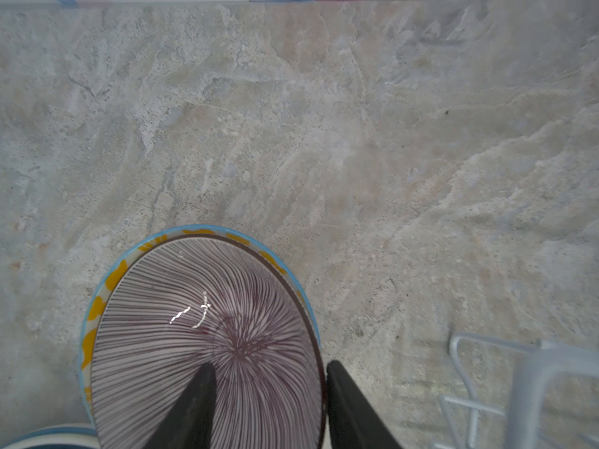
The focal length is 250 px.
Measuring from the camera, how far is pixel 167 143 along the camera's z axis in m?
0.18

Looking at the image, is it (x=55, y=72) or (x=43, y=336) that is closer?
(x=43, y=336)

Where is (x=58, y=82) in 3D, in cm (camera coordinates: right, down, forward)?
(-19.5, -10.8, 18.5)

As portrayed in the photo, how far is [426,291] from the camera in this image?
17.8 cm

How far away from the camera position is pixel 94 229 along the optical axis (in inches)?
6.85

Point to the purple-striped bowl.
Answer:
(197, 330)

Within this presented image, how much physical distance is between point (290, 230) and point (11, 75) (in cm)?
26.0

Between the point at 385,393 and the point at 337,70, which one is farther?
the point at 337,70

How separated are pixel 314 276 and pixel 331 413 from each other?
9.2 cm

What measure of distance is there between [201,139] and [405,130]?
0.15 meters

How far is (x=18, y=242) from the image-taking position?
17.1 centimetres

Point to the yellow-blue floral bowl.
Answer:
[115,274]

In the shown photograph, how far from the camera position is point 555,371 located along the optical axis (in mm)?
175

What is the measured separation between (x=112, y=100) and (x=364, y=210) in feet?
0.68

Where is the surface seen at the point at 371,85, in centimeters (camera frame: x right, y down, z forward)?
(5.1, -9.4, 19.1)

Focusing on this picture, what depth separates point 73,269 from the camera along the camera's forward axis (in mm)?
170

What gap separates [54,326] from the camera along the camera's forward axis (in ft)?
0.54

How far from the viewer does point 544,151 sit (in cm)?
18.9
